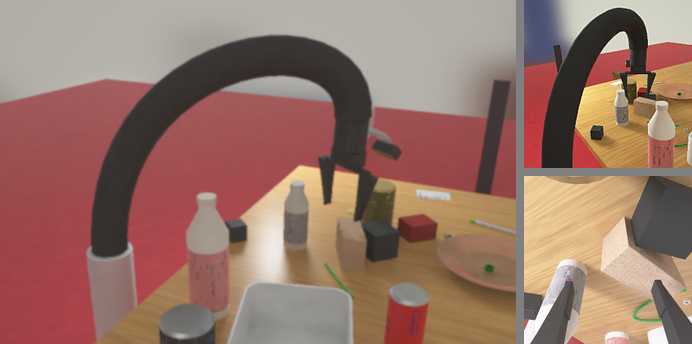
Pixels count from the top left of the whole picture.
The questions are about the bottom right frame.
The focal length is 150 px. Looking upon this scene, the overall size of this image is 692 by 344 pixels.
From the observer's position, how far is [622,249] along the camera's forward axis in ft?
0.48

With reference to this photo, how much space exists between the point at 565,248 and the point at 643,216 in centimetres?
13.3

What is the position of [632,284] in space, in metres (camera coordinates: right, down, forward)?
(0.030, 0.030, 0.178)

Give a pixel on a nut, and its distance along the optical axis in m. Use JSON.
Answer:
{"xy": [686, 301], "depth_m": 0.301}

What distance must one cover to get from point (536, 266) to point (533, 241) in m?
0.05

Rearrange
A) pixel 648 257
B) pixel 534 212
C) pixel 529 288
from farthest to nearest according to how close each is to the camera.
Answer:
pixel 529 288, pixel 534 212, pixel 648 257

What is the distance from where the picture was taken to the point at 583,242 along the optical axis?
0.22 metres

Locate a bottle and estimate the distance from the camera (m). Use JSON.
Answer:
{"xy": [557, 284], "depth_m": 0.203}

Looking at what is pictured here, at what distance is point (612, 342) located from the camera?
0.39m

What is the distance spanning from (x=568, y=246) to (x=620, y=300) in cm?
16.4

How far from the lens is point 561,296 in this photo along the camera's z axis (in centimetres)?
13.1

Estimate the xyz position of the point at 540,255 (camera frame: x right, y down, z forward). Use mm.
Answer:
(-111, -8, 240)

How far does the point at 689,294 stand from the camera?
0.30 m

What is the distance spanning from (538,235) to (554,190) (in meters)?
0.07

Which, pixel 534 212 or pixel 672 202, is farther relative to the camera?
pixel 534 212

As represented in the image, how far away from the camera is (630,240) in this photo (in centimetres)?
15.3

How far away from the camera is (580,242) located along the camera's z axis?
22.1 cm

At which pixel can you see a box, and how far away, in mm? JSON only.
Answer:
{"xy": [637, 263], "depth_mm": 156}

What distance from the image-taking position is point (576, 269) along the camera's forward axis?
0.23 meters

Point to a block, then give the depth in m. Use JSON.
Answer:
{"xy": [672, 217], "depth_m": 0.131}

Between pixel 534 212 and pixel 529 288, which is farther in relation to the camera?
pixel 529 288
